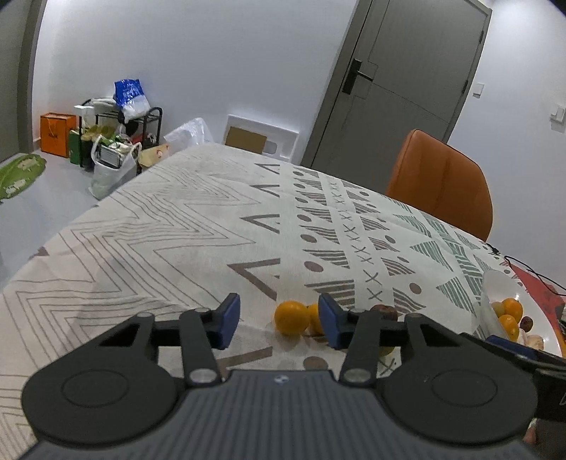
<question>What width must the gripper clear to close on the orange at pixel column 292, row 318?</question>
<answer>0.025m</answer>
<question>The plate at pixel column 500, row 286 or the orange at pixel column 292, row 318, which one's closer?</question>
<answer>the orange</answer>
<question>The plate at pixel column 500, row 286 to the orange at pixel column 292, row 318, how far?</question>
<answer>0.346m</answer>
